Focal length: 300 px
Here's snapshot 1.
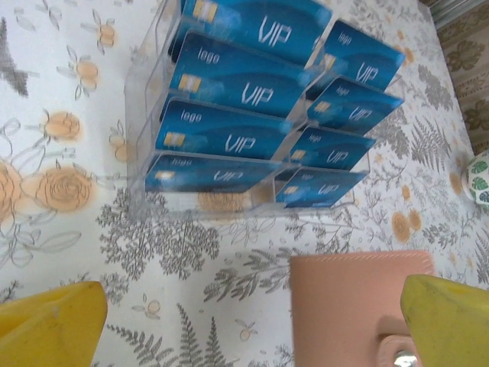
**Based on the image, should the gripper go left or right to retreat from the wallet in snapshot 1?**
left

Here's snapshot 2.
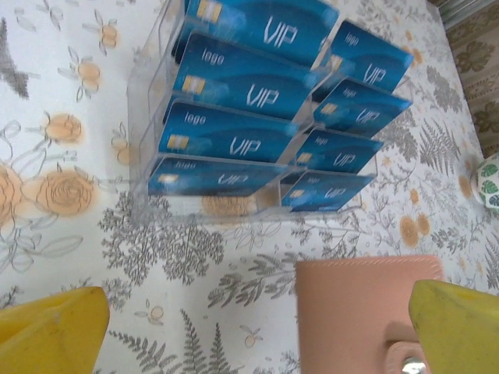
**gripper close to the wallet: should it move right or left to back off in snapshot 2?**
left

